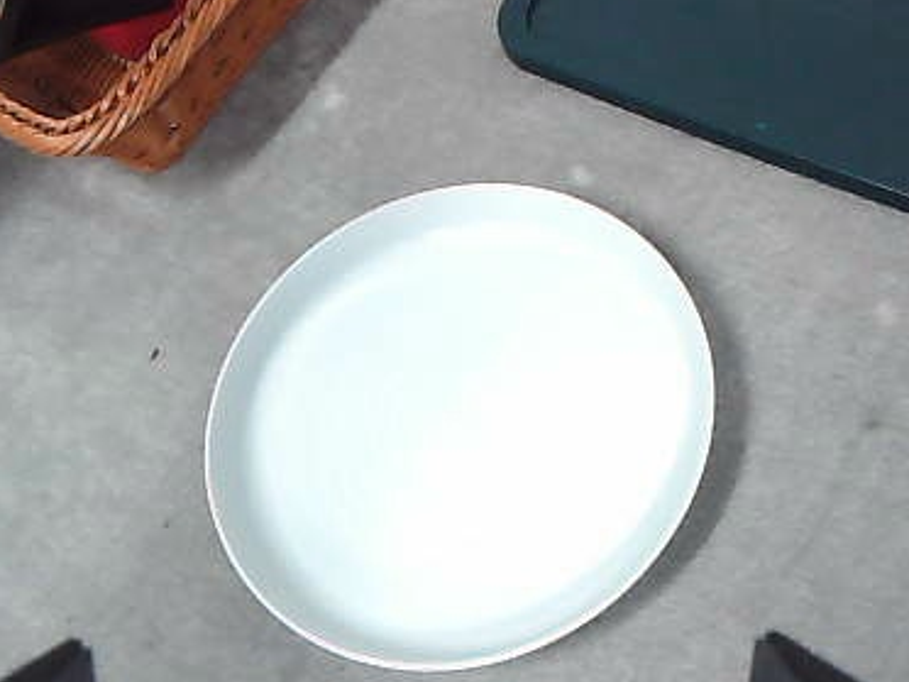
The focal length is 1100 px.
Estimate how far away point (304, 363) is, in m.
0.430
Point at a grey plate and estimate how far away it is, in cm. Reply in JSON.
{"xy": [460, 424], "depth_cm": 40.0}
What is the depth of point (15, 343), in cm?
48.6
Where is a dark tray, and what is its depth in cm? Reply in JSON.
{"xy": [844, 33], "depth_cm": 41.7}
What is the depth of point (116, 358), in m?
0.466
